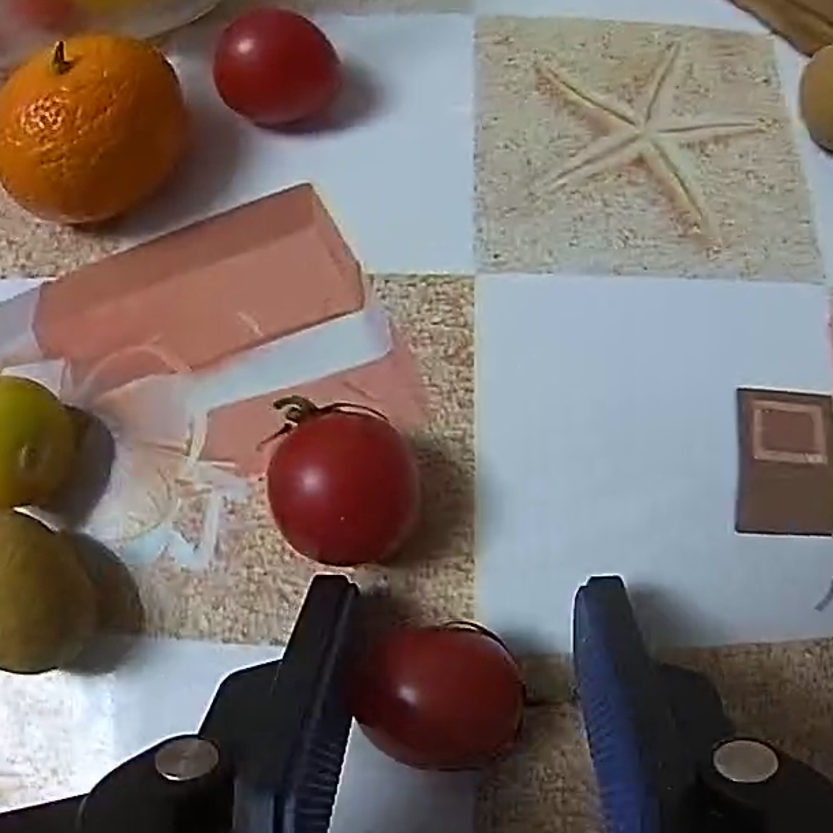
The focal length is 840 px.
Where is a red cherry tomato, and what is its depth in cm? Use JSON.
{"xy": [342, 484], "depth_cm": 11.7}
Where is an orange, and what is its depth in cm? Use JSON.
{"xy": [92, 119], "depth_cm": 12.8}
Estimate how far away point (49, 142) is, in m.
0.127
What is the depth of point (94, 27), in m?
0.142
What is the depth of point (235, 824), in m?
0.071
